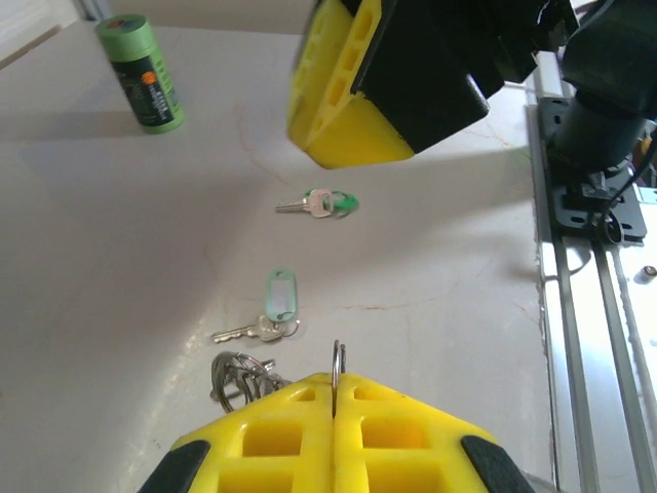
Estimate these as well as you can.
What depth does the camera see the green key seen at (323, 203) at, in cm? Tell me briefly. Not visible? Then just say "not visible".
Depth: 35.9 cm.

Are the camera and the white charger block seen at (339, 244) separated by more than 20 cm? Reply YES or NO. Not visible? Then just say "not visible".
not visible

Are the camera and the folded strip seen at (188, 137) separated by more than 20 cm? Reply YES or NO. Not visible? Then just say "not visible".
not visible

